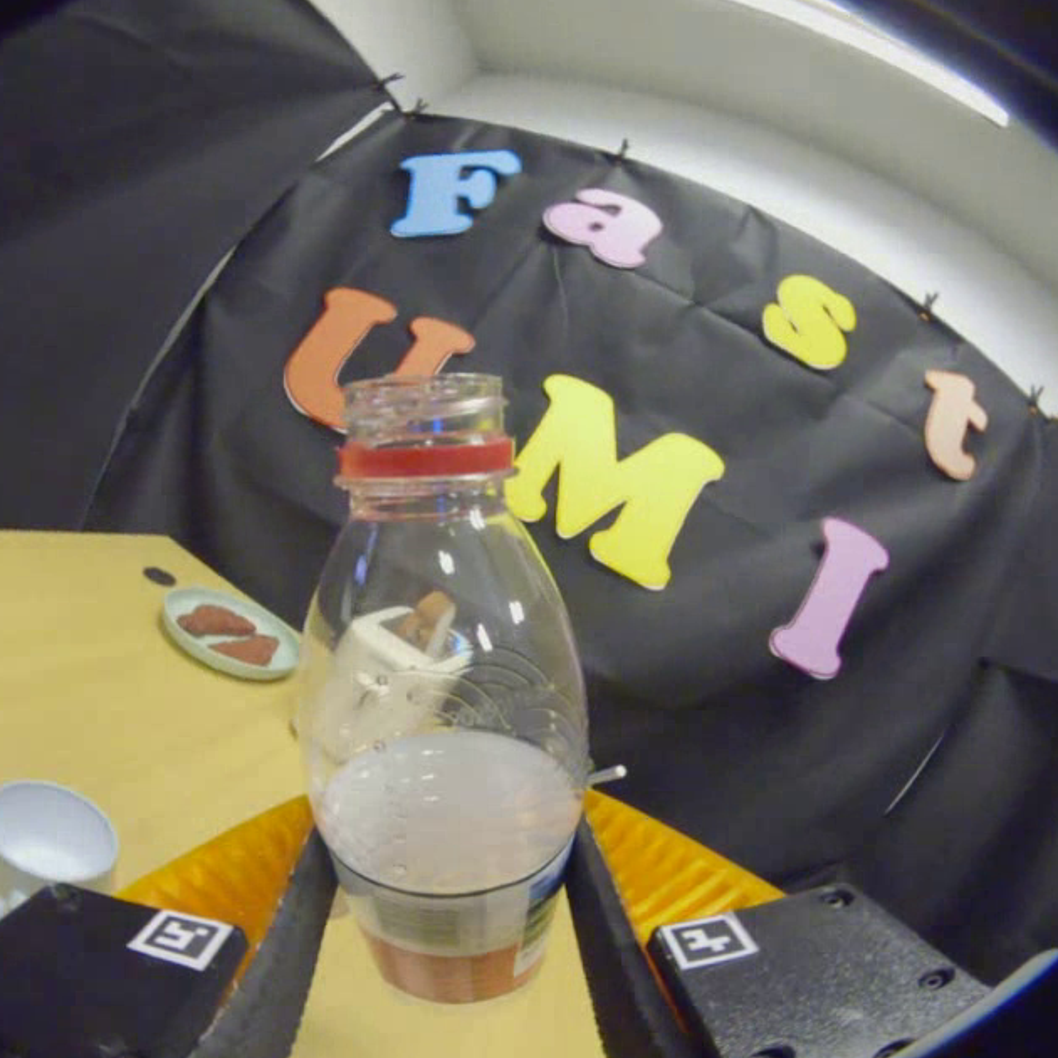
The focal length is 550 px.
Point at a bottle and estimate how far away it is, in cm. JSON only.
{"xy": [444, 733], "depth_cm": 9.2}
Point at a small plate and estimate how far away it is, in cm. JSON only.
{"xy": [183, 598], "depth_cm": 72.9}
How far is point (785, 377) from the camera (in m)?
0.81
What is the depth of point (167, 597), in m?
0.69
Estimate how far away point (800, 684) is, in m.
0.77
